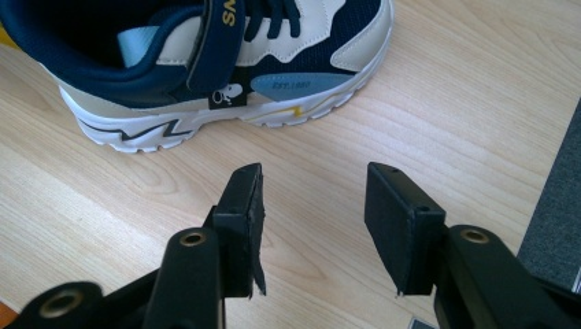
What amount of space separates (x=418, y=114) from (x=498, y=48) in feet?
0.277

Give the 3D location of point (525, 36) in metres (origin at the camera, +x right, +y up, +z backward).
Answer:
(0.181, 0.099, -0.228)

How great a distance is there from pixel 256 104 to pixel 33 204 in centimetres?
17.4

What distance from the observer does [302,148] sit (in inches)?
8.39

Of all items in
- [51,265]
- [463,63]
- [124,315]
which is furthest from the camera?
[463,63]

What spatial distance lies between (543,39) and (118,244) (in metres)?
0.347

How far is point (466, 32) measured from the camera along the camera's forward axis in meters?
0.230

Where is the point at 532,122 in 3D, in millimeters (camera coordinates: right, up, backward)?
(175, 30, -213)

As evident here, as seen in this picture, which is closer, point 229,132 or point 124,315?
point 124,315

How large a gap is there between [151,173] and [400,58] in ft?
0.668

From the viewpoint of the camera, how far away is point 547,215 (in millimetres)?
847

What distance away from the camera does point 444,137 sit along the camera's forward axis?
212mm

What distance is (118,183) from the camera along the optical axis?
0.211 metres

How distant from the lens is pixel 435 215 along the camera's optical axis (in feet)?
0.232

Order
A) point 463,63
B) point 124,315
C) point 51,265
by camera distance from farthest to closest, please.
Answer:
point 463,63 > point 51,265 > point 124,315

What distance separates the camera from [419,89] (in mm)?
220

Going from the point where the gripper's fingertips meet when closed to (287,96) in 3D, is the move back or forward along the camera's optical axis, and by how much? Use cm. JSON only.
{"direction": "forward", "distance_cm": 7.4}

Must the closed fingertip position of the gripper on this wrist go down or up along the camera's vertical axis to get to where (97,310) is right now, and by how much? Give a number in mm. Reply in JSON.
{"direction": "down", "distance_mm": 21}

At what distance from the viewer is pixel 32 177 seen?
21.3 cm

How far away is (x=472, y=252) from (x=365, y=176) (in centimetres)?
14.7

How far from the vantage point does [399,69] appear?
0.736 feet

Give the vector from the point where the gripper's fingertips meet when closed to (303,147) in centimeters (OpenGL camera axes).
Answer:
(0.1, 1.9, -10.1)

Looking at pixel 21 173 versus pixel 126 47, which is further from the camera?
pixel 21 173

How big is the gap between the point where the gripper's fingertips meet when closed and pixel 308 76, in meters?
0.089

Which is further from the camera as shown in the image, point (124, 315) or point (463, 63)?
point (463, 63)

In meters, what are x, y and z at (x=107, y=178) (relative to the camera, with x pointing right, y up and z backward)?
(-0.130, -0.010, -0.212)

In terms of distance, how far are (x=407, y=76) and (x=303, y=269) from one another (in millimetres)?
159
